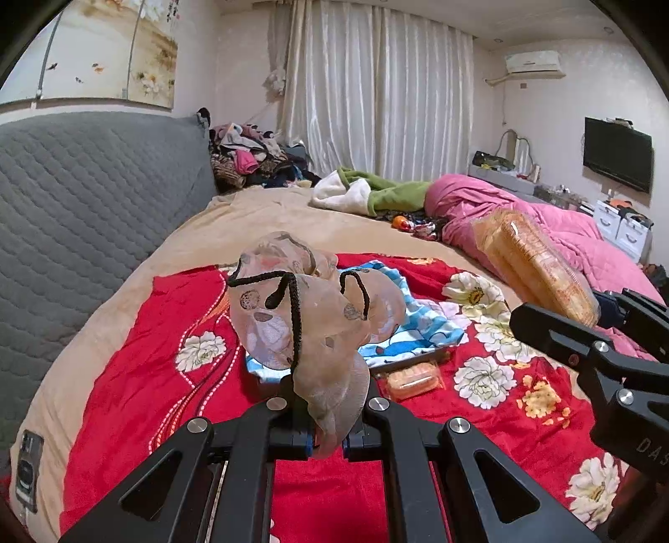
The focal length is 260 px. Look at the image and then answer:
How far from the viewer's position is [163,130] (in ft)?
2.95

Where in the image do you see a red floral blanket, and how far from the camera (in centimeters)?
[139, 376], 31.1 centimeters

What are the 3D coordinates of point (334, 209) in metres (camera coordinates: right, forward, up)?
(0.018, 1.168, 0.359)

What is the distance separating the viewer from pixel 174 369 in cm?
34.4

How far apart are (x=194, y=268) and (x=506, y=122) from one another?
372.2 centimetres

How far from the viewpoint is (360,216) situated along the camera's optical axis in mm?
1104

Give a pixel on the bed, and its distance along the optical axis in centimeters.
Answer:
(293, 216), 107.4 centimeters

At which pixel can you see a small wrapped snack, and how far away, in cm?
(414, 378), 34.1 cm

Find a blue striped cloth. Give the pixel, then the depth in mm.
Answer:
(422,326), 439 mm

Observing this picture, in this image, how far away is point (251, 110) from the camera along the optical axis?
6.942ft

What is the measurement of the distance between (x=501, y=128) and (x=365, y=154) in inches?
79.00

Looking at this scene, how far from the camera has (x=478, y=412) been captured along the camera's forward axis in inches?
11.68

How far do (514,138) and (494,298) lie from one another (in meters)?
3.45

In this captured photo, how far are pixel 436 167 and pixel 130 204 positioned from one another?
2991 millimetres

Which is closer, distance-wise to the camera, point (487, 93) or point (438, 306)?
point (438, 306)

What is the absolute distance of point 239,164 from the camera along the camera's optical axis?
158.6 centimetres

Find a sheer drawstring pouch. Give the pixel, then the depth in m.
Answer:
(310,316), 0.083 m

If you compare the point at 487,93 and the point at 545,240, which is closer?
the point at 545,240

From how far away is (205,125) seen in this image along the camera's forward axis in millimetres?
1407

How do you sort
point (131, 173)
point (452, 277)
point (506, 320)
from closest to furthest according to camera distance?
point (506, 320) → point (452, 277) → point (131, 173)

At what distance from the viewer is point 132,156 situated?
2.176 feet

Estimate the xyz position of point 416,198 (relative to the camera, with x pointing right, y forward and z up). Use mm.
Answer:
(352, 976, 361)
